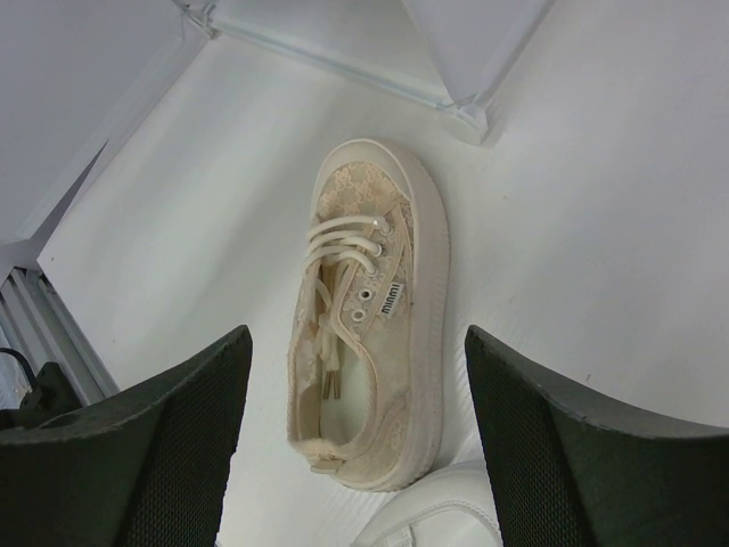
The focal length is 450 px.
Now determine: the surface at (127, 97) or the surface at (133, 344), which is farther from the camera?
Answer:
the surface at (127, 97)
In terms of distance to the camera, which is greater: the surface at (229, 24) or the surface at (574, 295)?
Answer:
the surface at (229, 24)
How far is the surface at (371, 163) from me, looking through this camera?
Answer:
314mm
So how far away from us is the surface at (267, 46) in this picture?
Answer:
494mm
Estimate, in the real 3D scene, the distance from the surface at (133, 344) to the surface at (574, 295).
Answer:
428mm
